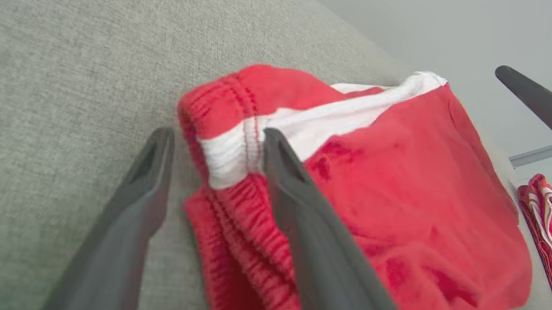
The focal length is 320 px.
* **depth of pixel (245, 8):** 0.206 meters
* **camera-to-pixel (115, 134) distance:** 0.113 meters
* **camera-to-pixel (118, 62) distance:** 0.124 meters
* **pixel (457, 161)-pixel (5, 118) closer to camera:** pixel (5, 118)
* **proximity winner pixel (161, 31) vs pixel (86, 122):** pixel (86, 122)
